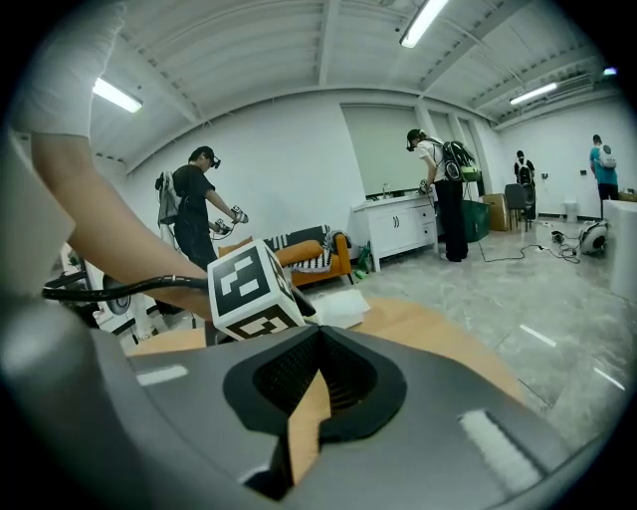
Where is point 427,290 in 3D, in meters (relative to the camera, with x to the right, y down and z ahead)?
(0.832, 0.267, 1.003)

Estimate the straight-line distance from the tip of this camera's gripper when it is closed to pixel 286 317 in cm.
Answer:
3.9

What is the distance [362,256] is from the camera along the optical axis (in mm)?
1754

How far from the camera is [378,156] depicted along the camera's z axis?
1.895 metres

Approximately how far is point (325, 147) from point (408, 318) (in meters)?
2.111

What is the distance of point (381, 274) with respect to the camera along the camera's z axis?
4.982ft

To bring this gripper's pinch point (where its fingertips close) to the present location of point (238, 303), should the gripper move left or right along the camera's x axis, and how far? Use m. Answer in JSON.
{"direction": "left", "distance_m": 0.065}

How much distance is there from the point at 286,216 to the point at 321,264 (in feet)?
2.982

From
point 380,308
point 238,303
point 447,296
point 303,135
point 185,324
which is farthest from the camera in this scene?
point 303,135

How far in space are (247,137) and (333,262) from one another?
2.008m

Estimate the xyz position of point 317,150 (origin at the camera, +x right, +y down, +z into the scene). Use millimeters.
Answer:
(-30, -1353, 1723)

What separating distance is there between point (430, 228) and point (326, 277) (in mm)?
1379

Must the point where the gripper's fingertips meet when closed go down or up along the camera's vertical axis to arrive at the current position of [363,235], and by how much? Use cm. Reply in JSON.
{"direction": "up", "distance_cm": 28.7}

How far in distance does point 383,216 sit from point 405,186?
41.07 inches

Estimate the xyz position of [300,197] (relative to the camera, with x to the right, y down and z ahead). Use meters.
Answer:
(-0.243, -0.732, 1.830)

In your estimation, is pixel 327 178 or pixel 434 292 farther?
pixel 327 178

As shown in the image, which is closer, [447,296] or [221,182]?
[447,296]

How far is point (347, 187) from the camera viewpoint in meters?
1.837

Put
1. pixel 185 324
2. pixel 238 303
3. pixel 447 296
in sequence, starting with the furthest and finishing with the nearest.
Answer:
pixel 185 324 → pixel 447 296 → pixel 238 303

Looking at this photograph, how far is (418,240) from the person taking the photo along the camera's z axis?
1.574 m

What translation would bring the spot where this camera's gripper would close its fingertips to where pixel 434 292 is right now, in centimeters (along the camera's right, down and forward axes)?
(86.2, 22.0, 84.1)

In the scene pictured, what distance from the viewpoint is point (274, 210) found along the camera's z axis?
184.1 cm

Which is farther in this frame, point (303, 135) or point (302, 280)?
point (303, 135)

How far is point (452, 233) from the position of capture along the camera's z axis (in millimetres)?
1203

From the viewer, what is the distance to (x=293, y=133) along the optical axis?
1.659 meters

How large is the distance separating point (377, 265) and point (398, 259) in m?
0.413

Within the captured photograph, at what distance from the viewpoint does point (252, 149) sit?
1666 millimetres
